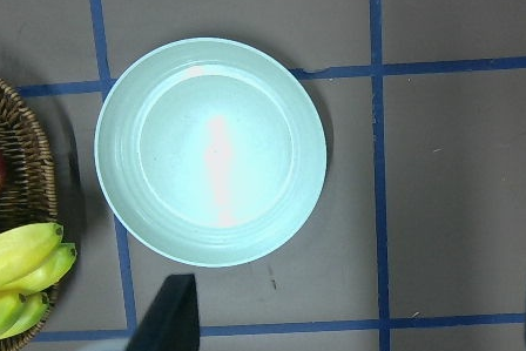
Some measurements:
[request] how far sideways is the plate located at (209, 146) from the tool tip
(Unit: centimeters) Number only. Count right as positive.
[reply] -11.8
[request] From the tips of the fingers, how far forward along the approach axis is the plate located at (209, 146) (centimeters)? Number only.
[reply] 32.4
